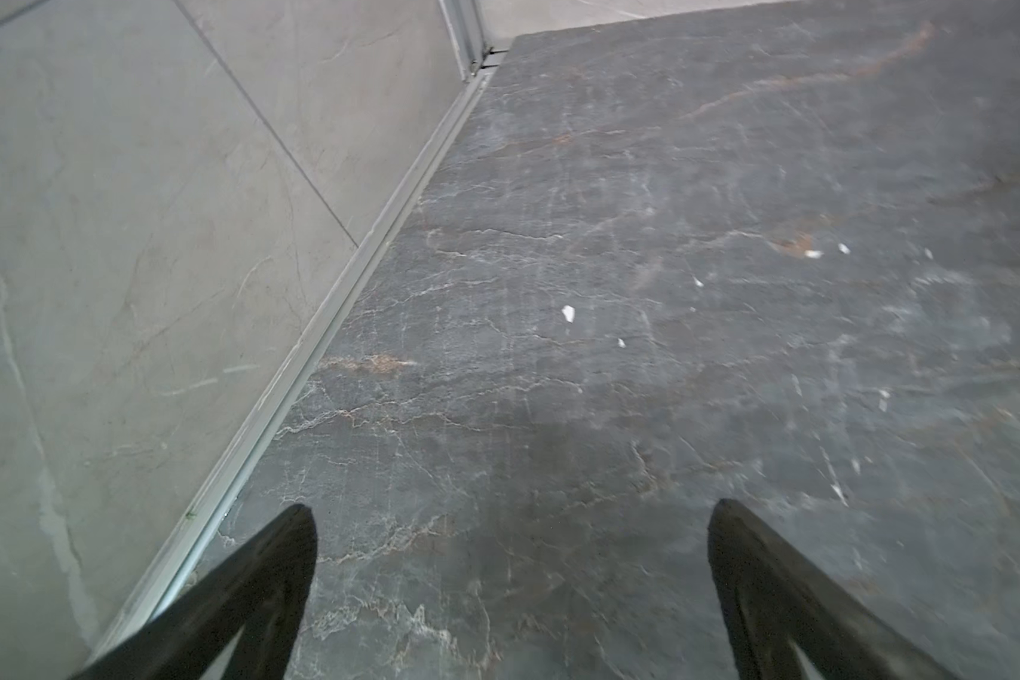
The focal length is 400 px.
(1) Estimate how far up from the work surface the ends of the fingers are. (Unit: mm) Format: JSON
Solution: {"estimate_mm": 84}
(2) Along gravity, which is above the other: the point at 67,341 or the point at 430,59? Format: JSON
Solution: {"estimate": "point at 67,341"}
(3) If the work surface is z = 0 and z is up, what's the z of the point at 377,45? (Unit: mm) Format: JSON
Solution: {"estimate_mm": 61}
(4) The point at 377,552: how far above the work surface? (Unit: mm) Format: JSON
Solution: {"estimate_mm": 0}
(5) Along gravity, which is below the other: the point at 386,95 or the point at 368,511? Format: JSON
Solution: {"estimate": "point at 368,511"}
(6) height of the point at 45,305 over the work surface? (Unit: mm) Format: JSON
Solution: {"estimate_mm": 85}
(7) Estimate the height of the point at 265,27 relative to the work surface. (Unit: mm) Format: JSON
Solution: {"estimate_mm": 116}
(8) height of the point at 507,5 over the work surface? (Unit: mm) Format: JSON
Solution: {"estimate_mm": 20}
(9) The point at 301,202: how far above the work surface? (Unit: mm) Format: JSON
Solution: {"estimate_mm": 23}
